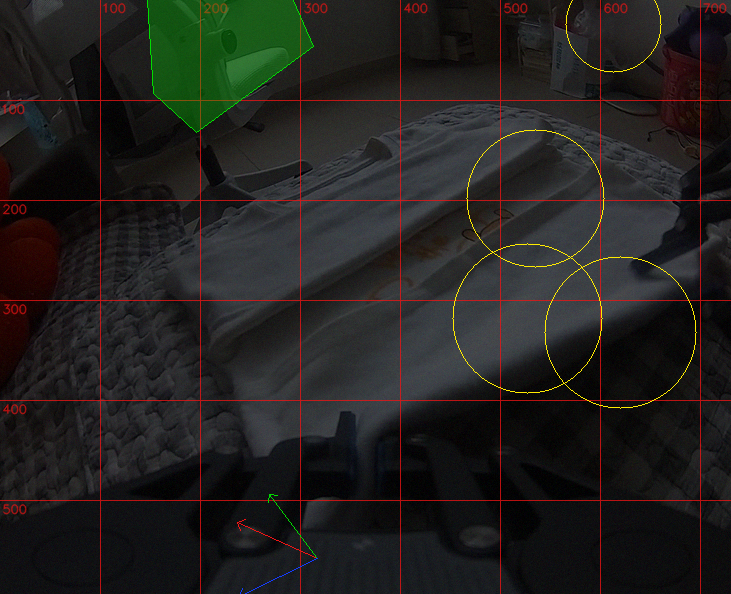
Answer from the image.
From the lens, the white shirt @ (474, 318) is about 9.1 inches away.
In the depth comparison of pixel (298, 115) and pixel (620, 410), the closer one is pixel (620, 410).
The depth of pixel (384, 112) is 64.7 inches.
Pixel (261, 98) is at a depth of 31.6 inches.
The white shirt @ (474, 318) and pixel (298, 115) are 75.6 inches apart.
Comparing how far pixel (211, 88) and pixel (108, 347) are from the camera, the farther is pixel (211, 88).
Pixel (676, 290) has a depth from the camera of 7.4 inches.
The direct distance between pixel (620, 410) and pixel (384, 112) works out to 67.2 inches.
